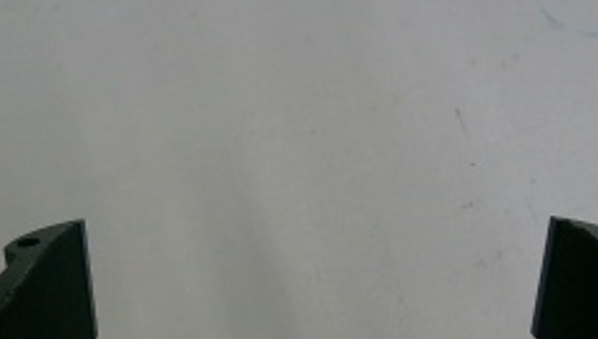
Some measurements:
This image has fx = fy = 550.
Would you say pixel (179, 179) is behind pixel (533, 33), depth-wise, from the camera's view?
A: No
B: Yes
A
Guess how far pixel (197, 36) is from the lens.
A: 0.073 m
B: 0.139 m
C: 0.262 m
C
Camera-to-pixel (16, 71) range?
A: 0.164 m
B: 0.375 m
C: 0.248 m
C
Assess if pixel (476, 8) is at a larger distance from the camera than pixel (38, 337).
A: No
B: Yes
B
Find the distance between pixel (533, 33) and pixel (561, 300).
A: 0.331 m
B: 0.213 m
B
